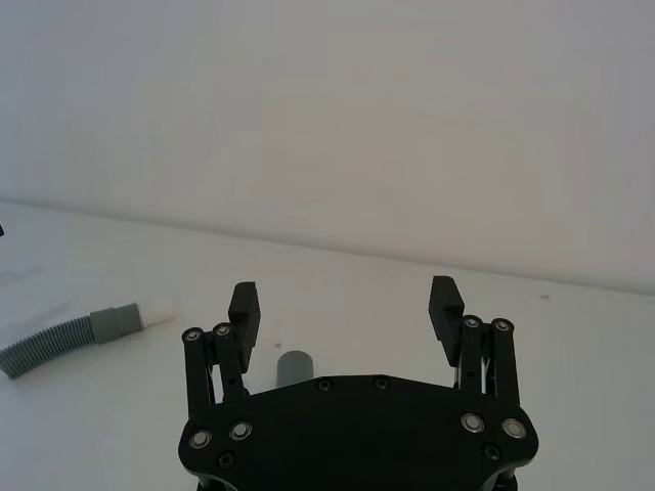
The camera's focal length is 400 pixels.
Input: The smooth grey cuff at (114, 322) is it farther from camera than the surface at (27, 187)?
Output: Nope.
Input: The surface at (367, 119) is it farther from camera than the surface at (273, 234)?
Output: Nope.
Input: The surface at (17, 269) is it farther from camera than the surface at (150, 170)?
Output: Nope.
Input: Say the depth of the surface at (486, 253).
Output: Roughly 0.511 metres.
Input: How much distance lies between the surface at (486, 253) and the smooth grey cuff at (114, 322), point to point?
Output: Roughly 0.430 metres.
